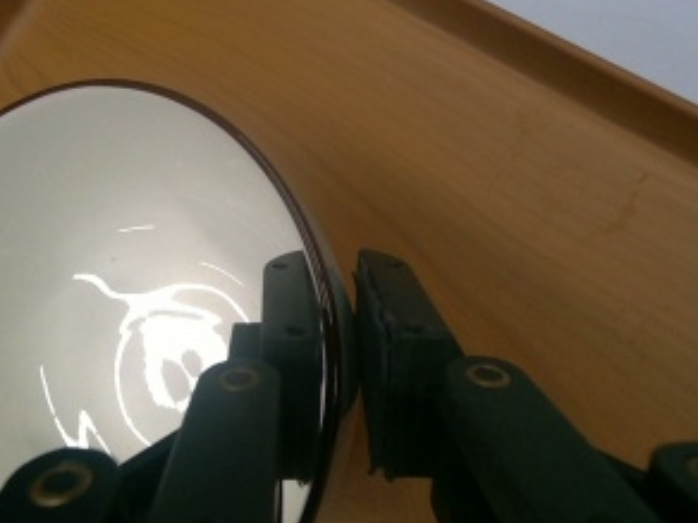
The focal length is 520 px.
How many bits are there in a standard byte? Eight bits
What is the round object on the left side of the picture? A white bowl with a dark rim
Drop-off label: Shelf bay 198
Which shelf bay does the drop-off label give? Bay 198
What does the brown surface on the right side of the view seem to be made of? It seems to be made of wood or a wood-look material.
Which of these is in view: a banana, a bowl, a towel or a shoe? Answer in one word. Bowl
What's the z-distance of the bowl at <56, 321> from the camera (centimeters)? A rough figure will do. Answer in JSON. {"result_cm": 14}
